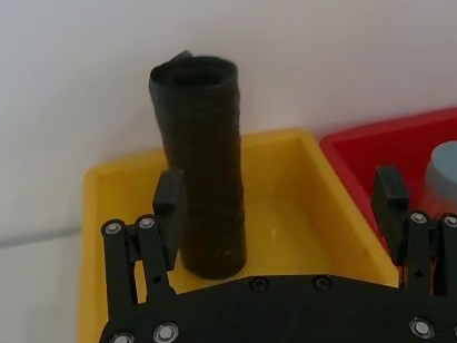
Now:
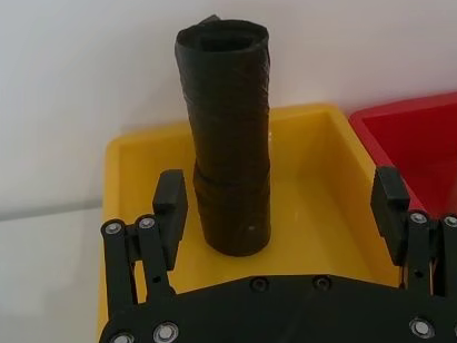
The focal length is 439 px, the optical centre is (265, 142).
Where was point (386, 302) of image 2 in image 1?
on the gripper
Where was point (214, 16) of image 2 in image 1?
[186, 52]
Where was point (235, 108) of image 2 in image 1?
[208, 140]
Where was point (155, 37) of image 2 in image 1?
[129, 70]
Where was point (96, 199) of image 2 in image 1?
[74, 227]
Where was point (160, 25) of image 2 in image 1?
[135, 58]
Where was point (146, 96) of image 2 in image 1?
[121, 126]
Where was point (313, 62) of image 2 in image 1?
[283, 91]
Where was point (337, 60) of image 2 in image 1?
[306, 88]
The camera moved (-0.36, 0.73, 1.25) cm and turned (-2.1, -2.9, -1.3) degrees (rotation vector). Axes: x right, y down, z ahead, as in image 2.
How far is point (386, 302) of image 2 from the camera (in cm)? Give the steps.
Same point in image 1: it moves with the camera, so can't triangulate
Estimated depth: about 11.1 cm
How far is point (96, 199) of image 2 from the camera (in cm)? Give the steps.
Same point in image 1: (74, 227)
Lens distortion: small
Without the rotation = (74, 227) rotated by (2.1, 2.9, 1.3) degrees = (99, 205)
Parallax in y = 205 - 199 = 6 px, too small to triangulate
Estimated depth: about 38.7 cm
